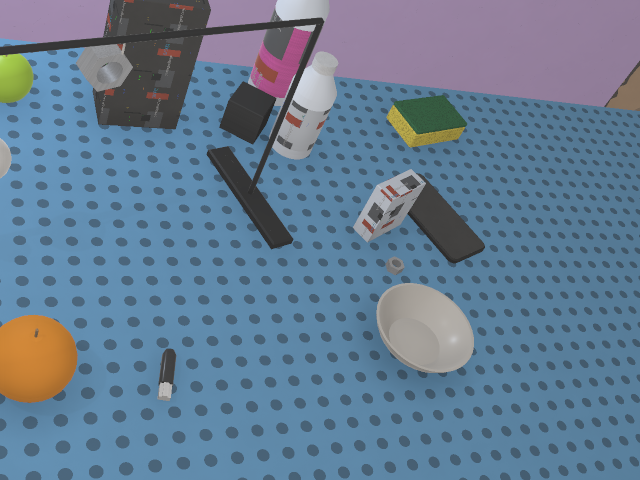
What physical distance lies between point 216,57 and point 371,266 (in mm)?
727

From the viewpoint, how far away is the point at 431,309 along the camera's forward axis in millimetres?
971

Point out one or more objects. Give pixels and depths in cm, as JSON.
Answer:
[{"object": "phone", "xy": [444, 225], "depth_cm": 109.2}, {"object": "box", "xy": [388, 205], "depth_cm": 98.3}]

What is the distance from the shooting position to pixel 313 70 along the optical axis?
100.8 centimetres

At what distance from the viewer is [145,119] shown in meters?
1.016

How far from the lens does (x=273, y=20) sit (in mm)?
1069

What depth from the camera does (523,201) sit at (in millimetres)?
1201

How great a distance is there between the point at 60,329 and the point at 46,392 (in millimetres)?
56

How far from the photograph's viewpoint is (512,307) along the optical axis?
104.7cm

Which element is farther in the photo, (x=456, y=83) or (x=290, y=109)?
(x=456, y=83)

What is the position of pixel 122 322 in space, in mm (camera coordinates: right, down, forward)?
(-200, 83, 833)

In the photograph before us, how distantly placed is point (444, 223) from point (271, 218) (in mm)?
249

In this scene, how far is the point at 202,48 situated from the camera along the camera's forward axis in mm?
1544

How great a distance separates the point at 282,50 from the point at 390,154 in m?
0.214

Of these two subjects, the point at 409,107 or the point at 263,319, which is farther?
the point at 409,107

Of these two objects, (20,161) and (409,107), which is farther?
(409,107)

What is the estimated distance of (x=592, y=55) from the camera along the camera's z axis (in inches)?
72.40

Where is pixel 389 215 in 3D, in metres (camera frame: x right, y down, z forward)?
(0.085, -0.030, 1.011)
